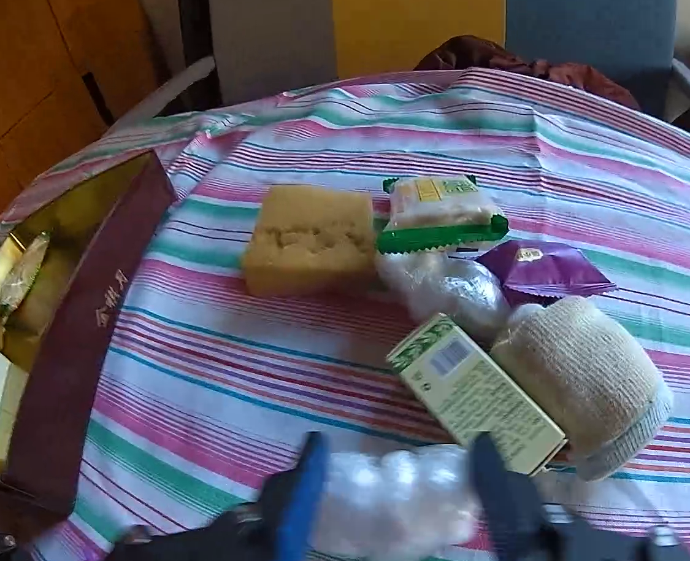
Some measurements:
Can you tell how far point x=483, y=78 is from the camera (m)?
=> 0.327 metres
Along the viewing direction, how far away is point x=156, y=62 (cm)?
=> 120.1 centimetres
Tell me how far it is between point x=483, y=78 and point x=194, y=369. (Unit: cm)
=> 36.1 centimetres
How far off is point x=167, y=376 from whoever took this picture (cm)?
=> 19.4 centimetres
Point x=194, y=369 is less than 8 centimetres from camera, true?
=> No
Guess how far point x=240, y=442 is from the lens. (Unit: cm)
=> 16.3 centimetres
